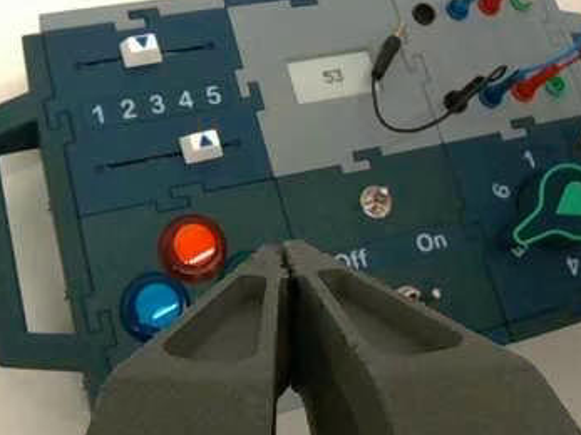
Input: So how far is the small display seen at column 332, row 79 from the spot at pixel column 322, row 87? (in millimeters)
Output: ~8 mm
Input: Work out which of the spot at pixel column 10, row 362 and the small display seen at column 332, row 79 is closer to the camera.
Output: The spot at pixel column 10, row 362
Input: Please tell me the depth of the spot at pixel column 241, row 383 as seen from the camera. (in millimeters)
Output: ~83 mm
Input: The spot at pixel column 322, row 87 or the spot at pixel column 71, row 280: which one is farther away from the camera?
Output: The spot at pixel column 322, row 87
